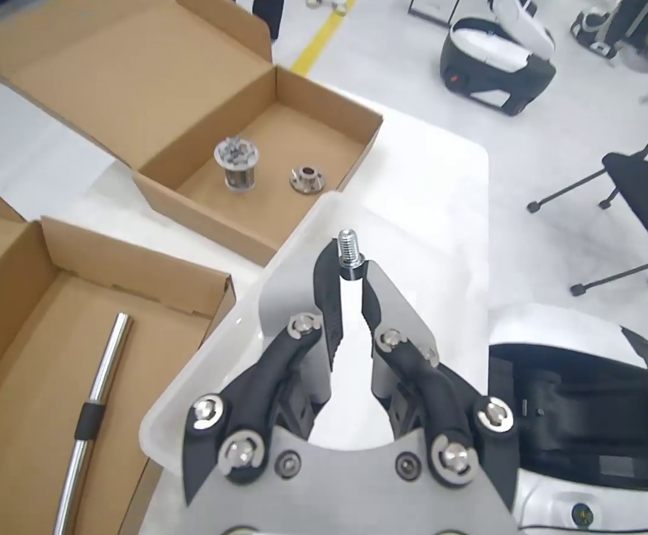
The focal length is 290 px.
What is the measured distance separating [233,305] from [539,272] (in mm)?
1530

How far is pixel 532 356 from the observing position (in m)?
0.704

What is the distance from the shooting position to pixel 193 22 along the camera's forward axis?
1.503 ft

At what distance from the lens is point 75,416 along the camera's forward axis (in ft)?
0.926

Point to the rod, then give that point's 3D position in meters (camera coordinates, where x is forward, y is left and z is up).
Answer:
(108, 360), at (0.299, 0.223, -0.096)

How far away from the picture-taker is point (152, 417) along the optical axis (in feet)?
0.840

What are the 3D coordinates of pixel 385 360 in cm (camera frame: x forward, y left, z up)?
(8.6, -1.9, -2.8)

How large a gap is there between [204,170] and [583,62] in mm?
4206

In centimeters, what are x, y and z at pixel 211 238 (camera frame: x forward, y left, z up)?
(38.6, 14.8, 3.8)

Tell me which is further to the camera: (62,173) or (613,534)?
(62,173)

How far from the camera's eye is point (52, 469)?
25.9 centimetres

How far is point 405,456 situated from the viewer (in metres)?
0.064

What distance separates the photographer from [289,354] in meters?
0.088

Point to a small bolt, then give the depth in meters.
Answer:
(347, 245), 0.131 meters

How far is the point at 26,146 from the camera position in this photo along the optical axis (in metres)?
1.160

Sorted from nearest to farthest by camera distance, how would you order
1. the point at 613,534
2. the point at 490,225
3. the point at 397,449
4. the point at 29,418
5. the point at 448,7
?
the point at 397,449, the point at 29,418, the point at 613,534, the point at 490,225, the point at 448,7

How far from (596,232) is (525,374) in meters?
1.395

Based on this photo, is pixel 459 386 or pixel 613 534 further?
pixel 613 534

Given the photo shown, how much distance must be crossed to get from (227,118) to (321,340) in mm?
469
